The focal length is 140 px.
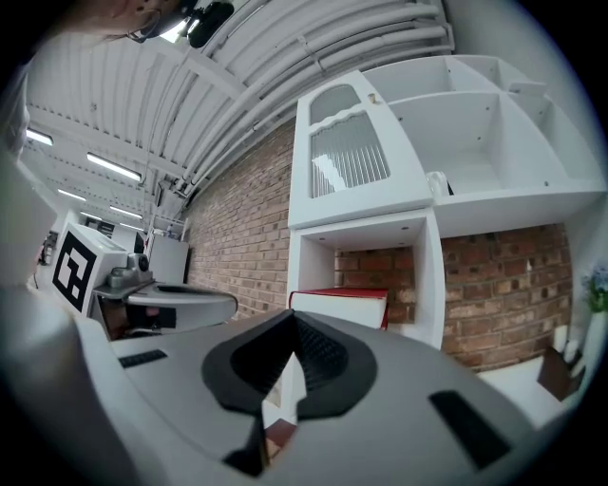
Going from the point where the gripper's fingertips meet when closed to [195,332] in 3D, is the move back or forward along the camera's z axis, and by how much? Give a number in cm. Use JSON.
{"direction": "back", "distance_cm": 4.7}

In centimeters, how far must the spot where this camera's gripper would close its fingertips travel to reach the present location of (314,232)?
22.0

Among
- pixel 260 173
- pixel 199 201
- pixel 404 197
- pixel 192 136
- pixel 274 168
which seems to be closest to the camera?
pixel 404 197

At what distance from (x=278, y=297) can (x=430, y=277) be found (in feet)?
2.15

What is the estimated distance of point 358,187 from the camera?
0.25m

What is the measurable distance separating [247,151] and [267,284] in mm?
1507

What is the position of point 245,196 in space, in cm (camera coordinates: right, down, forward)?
(-44.8, -39.6, 115.0)

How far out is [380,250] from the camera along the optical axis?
0.48 meters

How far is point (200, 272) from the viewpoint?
1404mm

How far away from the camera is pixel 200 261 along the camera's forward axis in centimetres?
145.9

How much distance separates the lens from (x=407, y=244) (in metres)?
0.34

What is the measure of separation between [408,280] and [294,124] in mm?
1362

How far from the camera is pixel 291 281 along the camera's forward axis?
31.5 cm

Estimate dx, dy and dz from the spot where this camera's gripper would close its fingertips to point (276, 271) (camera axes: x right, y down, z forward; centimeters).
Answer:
(-10.8, 10.1, 65.0)

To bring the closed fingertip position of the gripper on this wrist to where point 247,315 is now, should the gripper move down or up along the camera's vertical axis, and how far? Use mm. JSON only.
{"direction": "down", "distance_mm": 407}

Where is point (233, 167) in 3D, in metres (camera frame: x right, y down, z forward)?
(-0.795, -0.919, 1.555)

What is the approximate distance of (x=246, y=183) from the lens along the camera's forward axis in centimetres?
120.3

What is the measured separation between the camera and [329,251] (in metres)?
0.45

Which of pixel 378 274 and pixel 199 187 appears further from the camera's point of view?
pixel 199 187

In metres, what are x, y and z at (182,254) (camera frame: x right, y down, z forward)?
(-1.538, 0.166, 1.611)

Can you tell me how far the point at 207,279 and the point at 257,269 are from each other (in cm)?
79.0

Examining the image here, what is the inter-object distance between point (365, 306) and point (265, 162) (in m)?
1.25

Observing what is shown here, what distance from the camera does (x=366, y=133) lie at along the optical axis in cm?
27.2

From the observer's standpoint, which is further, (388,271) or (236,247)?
(236,247)

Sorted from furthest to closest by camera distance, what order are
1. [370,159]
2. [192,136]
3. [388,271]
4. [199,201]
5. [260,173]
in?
[199,201] > [192,136] > [260,173] > [388,271] > [370,159]

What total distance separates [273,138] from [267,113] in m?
0.27

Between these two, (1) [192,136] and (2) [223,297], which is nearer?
(2) [223,297]
